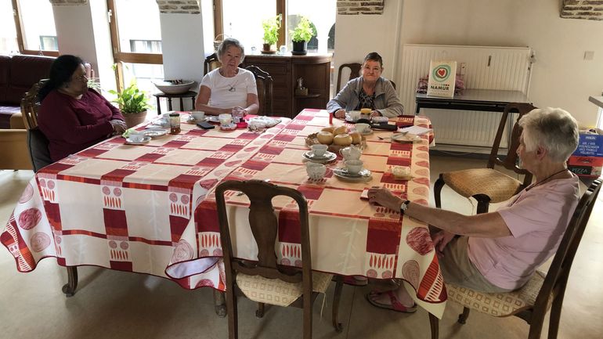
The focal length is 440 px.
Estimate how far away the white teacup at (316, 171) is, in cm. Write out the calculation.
Opposite edges: (305, 170), (326, 170)
Actual size: about 8.2 cm
Size in the image = 326 - 305 = 21 px
Distance = focal length * actual size / size in the image = 440 * 8.2 / 21 = 171.8 cm
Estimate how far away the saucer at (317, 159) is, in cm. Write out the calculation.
Opposite edges: (303, 156), (337, 157)
Actual size: about 15.5 cm
Size in the image = sqrt((337 - 303)^2 + (157 - 156)^2) = 34 px
Distance = focal length * actual size / size in the image = 440 * 15.5 / 34 = 200.6 cm
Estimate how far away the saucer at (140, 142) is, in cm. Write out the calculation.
Opposite edges: (125, 142), (151, 139)
Actual size: about 13.0 cm
Size in the image = sqrt((151 - 125)^2 + (142 - 139)^2) = 26 px
Distance = focal length * actual size / size in the image = 440 * 13.0 / 26 = 220.0 cm
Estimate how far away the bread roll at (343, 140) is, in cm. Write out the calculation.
Opposite edges: (333, 140), (352, 139)
Actual size: about 9.5 cm
Size in the image = sqrt((352 - 333)^2 + (140 - 139)^2) = 19 px
Distance = focal length * actual size / size in the image = 440 * 9.5 / 19 = 220.0 cm
